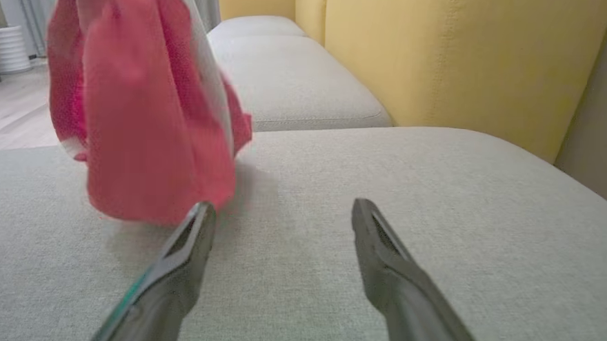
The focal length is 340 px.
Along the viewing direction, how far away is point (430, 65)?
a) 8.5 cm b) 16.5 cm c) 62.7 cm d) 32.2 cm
c)
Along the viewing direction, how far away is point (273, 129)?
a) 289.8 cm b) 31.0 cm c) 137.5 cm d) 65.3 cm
d)
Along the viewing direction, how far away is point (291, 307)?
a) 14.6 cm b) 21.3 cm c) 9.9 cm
b)
